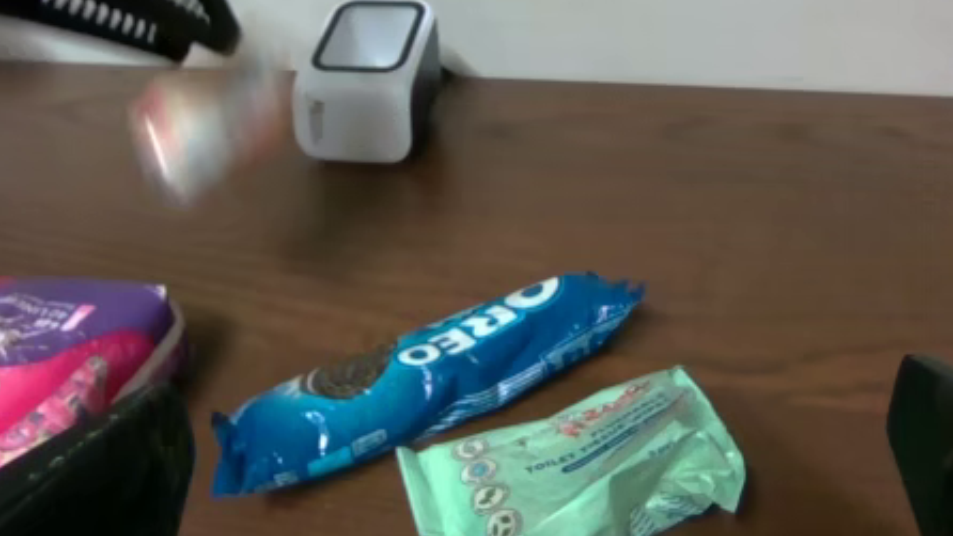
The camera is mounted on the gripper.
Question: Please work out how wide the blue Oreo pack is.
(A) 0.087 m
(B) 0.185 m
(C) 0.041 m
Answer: (C) 0.041 m

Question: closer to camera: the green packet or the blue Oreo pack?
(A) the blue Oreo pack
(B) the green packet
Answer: (B) the green packet

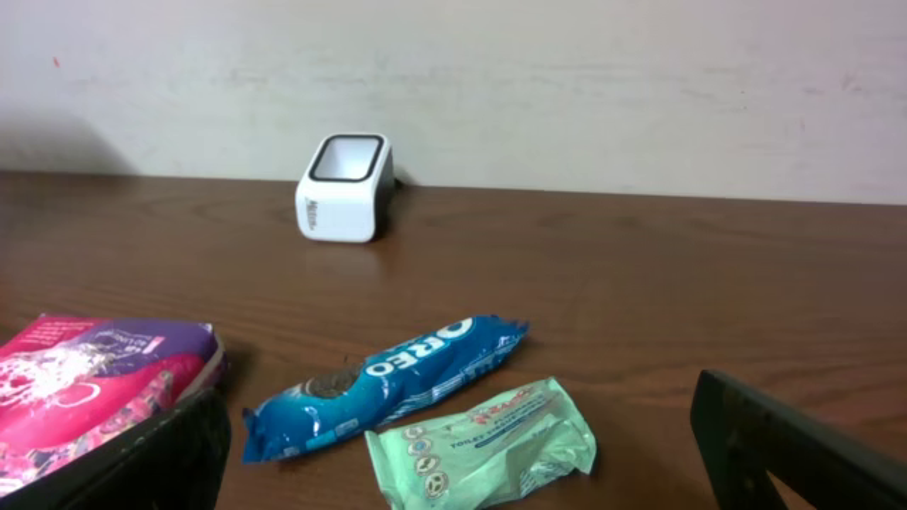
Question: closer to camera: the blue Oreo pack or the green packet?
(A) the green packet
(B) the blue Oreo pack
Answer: (A) the green packet

